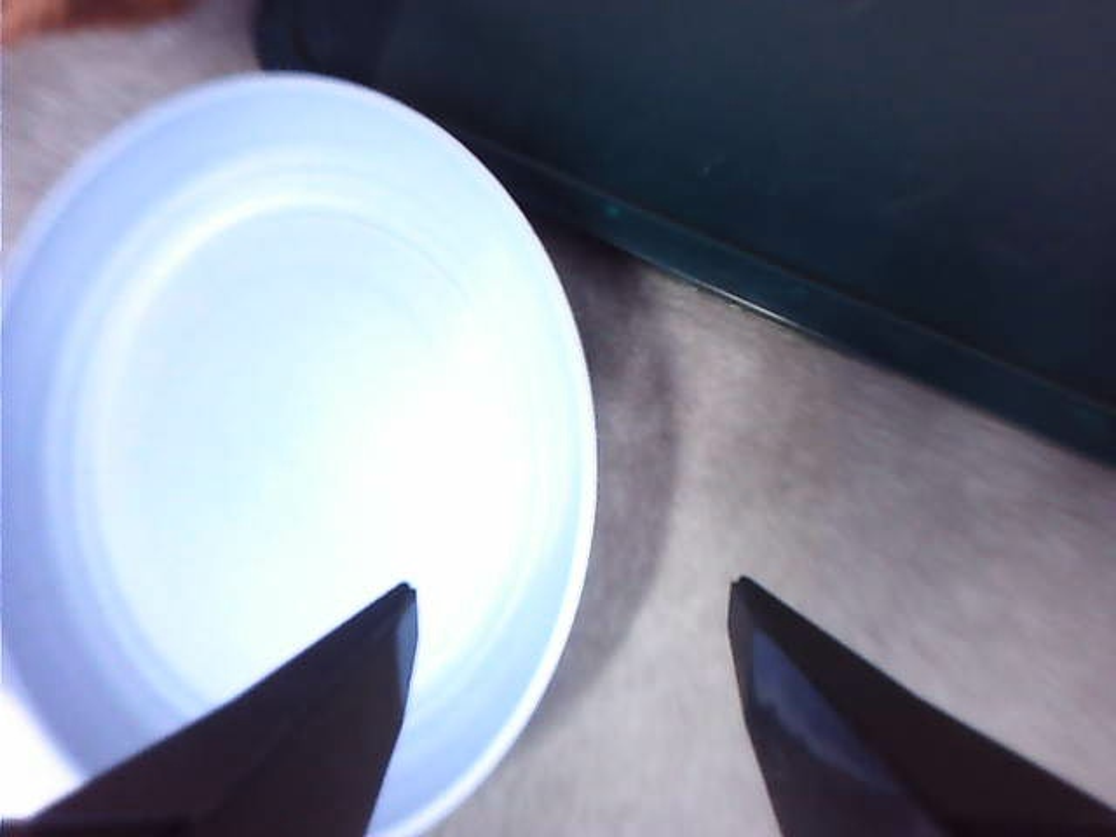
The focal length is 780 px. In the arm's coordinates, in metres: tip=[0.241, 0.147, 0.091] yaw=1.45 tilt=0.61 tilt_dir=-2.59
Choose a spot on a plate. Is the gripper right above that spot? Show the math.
Plate: at (297, 382)
Spot straight below the gripper: (683, 569)
Gap right in the image: about -0.112 m
Gap up in the image: about 0.048 m
Image right, in the arm's axes = (cos(yaw), sin(yaw)) = (cos(1.45), sin(1.45)) = (0.121, 0.993)
Image up, in the arm's axes = (-sin(yaw), cos(yaw)) = (-0.993, 0.121)
Move = gap right * image right + gap up * image up = -0.112 * (0.121, 0.993) + 0.048 * (-0.993, 0.121) = (-0.061, -0.105) m
New position = tip + move = (0.241, 0.147) + (-0.061, -0.105) = (0.180, 0.042) m
Distance to move = sqrt((-0.061)^2 + (-0.105)^2) = 0.121 m
Lined up (within 0.02 m)? 0.121 >= 0.02, so no
